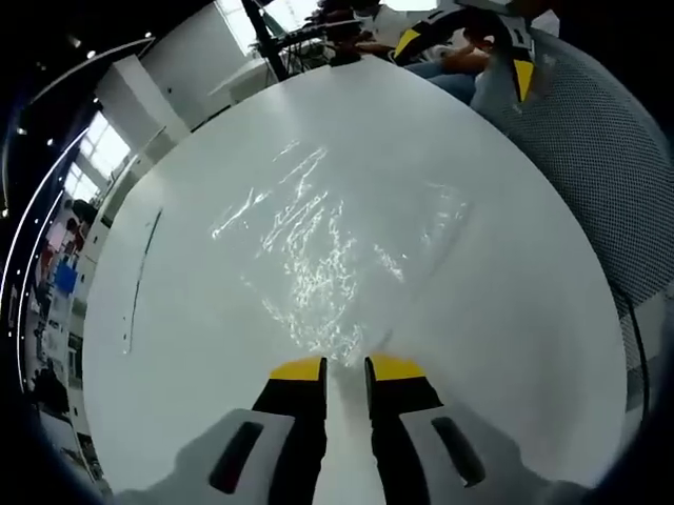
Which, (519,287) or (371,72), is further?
(371,72)

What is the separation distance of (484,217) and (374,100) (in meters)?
0.266

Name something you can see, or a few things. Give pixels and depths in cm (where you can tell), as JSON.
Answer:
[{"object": "chair", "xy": [590, 158]}, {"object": "bag", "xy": [316, 242], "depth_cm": 19.0}]

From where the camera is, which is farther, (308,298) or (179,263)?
(179,263)

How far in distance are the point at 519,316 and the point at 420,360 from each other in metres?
0.078

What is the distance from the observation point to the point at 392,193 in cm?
19.4

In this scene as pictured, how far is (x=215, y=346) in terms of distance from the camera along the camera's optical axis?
0.169m

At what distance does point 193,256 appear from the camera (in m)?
0.237

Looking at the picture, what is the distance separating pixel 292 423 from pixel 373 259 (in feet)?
0.428

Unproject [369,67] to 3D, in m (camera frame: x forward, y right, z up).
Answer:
(0.407, 0.064, 0.459)

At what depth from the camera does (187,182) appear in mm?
359

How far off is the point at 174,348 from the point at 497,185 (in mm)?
377

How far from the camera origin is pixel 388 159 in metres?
0.216

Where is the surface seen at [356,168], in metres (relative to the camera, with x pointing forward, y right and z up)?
(0.222, 0.014, 0.088)

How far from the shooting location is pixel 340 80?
0.392m

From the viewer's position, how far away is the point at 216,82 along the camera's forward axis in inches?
108.19

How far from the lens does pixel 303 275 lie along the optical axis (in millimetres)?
178

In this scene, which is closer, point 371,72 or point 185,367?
point 185,367
